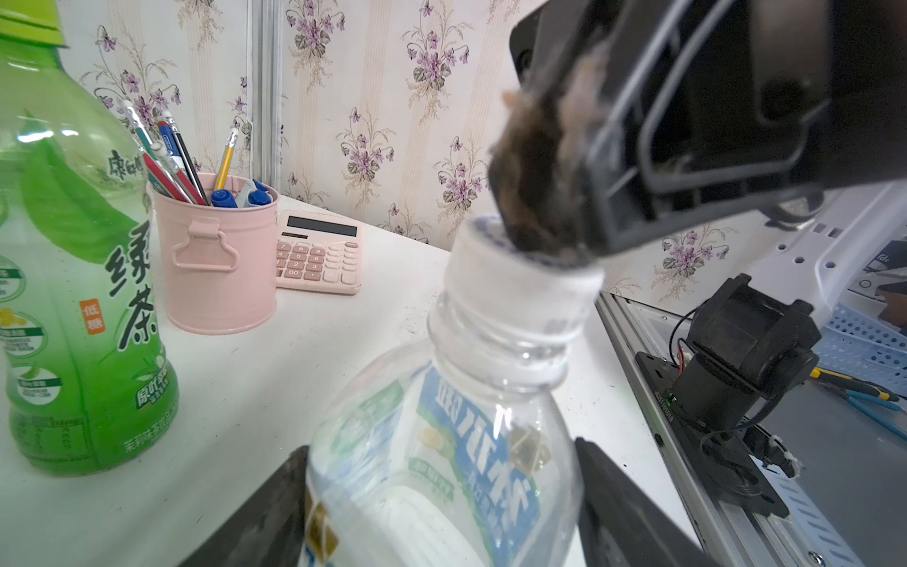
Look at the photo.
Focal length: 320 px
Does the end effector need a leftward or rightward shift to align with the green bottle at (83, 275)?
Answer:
left
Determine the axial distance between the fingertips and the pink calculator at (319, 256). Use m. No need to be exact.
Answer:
0.33 metres
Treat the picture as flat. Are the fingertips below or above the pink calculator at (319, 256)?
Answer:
below
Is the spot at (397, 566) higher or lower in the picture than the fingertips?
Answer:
lower
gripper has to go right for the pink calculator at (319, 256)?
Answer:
no
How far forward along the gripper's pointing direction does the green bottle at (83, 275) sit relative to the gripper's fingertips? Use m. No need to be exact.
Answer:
0.06 metres
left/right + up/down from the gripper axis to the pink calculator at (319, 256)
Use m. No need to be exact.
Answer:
0.17 metres left, then 0.08 metres down
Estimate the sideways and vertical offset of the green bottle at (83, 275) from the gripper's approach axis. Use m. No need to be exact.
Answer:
0.16 metres left, then 0.03 metres up
